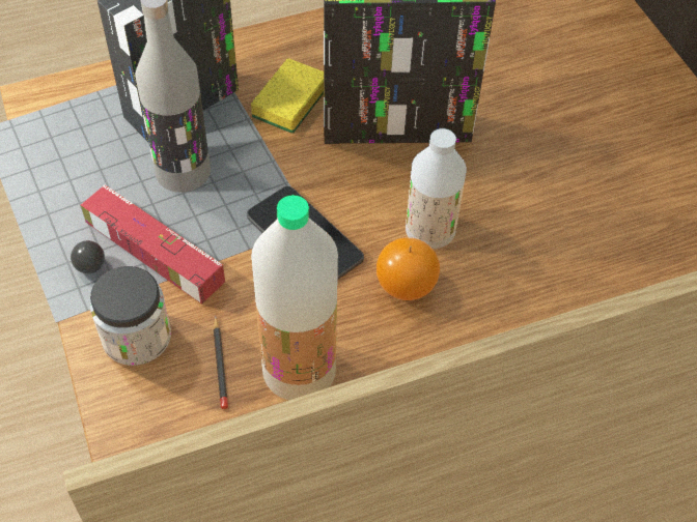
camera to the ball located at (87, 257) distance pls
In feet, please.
About 4 feet.
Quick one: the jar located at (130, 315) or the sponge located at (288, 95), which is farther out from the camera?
The sponge.
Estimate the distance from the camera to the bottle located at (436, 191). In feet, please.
It's about 4 feet away.
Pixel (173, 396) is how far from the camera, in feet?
Pixel (173, 396) sits about 4 feet away.
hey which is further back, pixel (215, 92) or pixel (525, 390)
Pixel (215, 92) is further.
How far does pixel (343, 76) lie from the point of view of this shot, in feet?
Pixel (343, 76) sits about 4 feet away.
